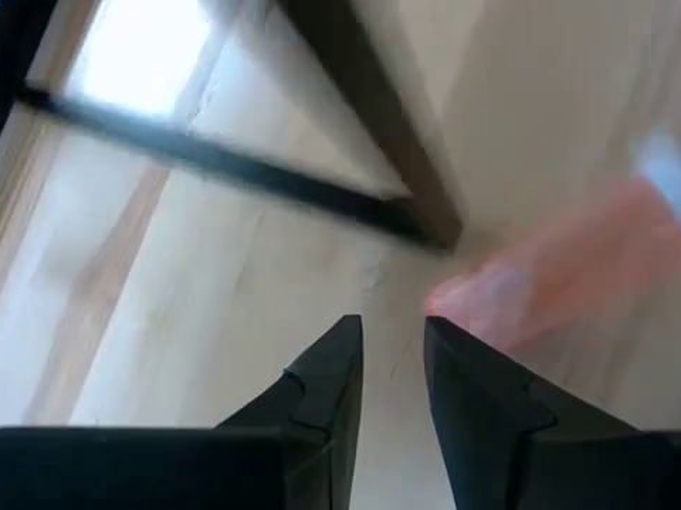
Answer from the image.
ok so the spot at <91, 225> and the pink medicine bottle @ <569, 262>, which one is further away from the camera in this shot the spot at <91, 225>
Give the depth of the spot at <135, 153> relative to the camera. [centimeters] ~17.2 cm
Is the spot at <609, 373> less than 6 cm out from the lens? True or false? false
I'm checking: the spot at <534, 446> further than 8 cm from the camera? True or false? false
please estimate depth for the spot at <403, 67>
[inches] ~5.5 in
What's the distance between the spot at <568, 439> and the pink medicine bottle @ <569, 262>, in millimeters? ~74 mm
